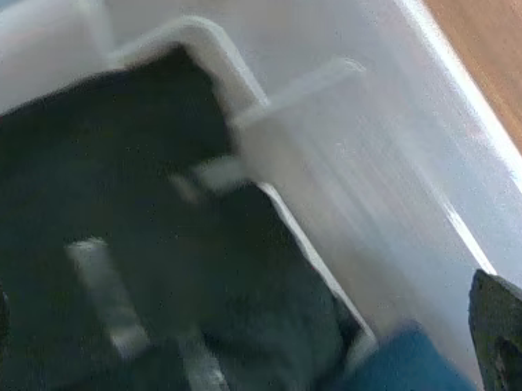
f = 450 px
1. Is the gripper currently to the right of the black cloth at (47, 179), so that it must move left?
Yes.
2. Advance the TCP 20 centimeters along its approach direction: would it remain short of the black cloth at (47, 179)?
No.
